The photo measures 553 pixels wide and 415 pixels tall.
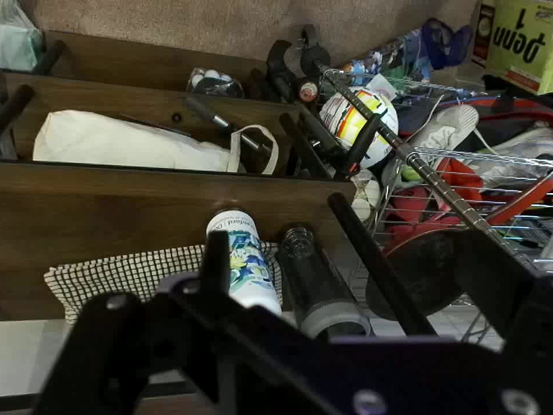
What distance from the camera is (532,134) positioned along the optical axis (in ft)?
3.706

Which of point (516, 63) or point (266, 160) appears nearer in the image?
point (266, 160)

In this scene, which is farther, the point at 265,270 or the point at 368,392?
the point at 265,270

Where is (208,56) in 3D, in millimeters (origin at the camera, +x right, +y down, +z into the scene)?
(-195, -431, 1202)

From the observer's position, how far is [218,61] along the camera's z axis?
121.6 cm

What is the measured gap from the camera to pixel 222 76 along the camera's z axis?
118.9 centimetres

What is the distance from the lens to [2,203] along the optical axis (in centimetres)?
55.4

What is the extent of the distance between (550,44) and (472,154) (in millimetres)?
388

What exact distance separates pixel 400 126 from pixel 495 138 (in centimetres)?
26.5

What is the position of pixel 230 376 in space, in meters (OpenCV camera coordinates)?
(-0.011, 0.039, 0.098)

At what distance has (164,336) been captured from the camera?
0.112 m

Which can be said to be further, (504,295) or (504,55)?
(504,55)

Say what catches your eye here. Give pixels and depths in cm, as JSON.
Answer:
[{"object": "yellow-green cardboard box", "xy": [525, 43], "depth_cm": 114.8}]

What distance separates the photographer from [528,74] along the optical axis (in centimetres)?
115.0

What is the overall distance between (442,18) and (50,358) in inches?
53.77

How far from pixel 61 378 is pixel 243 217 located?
21.64 inches

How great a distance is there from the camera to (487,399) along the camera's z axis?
7.4cm

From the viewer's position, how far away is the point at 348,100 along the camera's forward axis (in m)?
0.961
